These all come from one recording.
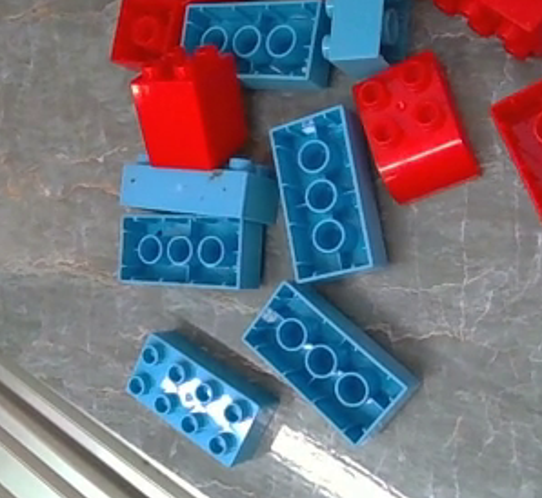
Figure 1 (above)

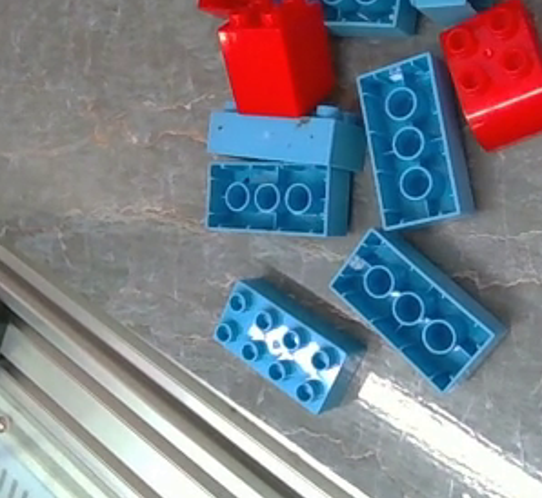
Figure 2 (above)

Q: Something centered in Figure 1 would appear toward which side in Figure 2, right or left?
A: right
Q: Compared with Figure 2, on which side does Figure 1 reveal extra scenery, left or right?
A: right
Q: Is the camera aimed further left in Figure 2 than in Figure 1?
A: yes
